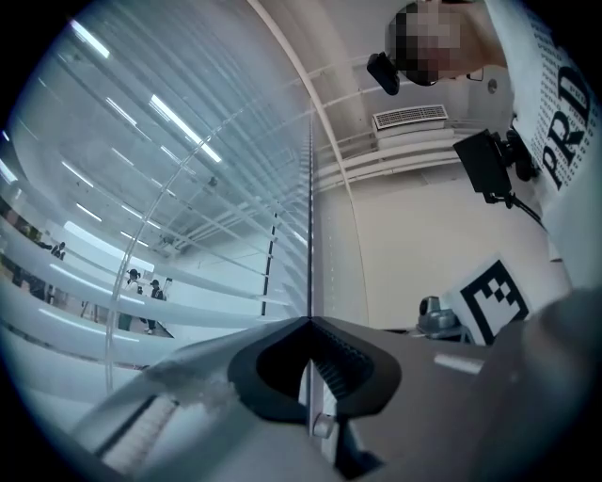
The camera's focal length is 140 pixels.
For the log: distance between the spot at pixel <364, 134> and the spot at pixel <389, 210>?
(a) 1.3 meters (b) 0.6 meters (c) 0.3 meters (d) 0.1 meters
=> a
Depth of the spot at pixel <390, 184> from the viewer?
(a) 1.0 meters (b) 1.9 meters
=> b
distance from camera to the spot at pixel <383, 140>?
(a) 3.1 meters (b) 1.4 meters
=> b
